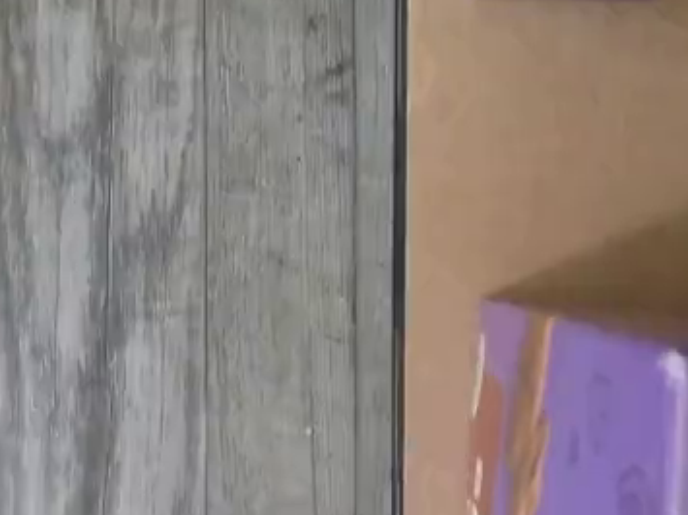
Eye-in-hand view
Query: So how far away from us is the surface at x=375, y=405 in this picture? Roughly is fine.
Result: ~37 cm
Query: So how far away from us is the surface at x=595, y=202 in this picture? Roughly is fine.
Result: ~30 cm
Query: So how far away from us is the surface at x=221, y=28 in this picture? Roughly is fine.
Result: ~37 cm
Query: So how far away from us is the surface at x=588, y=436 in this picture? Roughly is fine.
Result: ~14 cm
